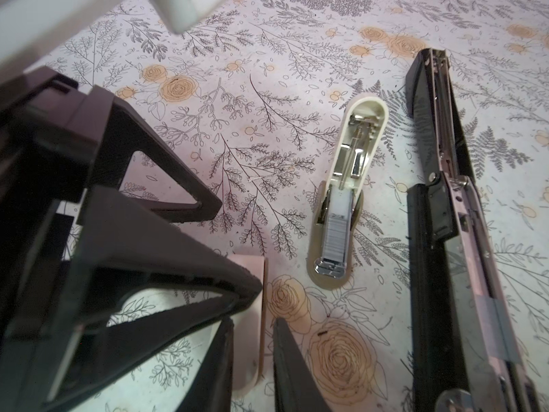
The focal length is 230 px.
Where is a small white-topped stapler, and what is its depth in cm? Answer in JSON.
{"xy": [365, 113], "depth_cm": 13.1}
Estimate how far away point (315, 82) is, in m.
0.244
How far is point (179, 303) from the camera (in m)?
0.149
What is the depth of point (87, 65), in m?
0.270
